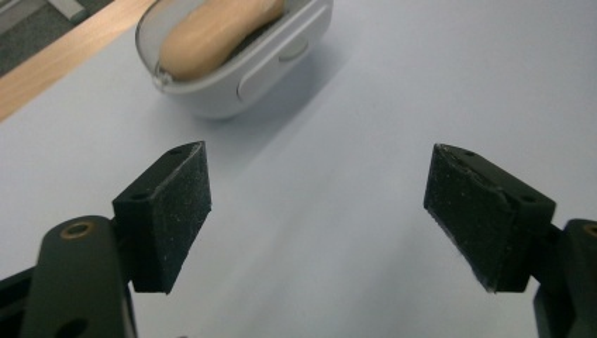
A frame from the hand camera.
Query: What's the as-the-crow-flies distance from the spot at column 531, row 321 to the dish at pixel column 261, row 75?
[A] 57 millimetres
[B] 208 millimetres
[C] 109 millimetres
Result: [B] 208 millimetres
Query: What's the as-the-crow-flies distance from the spot at column 309, row 38 to the spot at column 510, row 102?
[A] 545 millimetres
[B] 157 millimetres
[C] 292 millimetres
[D] 1015 millimetres
Result: [B] 157 millimetres
Query: What's the as-the-crow-flies distance from the spot at column 413, row 273 to the spot at column 516, row 103?
[A] 278 millimetres
[B] 150 millimetres
Result: [B] 150 millimetres
Query: What's the as-the-crow-flies distance from the spot at column 135, row 207 to the spot at column 104, row 233? Give it in millimetres.
Result: 8 millimetres
Query: Checking: how far is the spot at column 531, row 321 from my camera right now?
[A] 172 millimetres
[B] 367 millimetres
[C] 785 millimetres
Result: [A] 172 millimetres
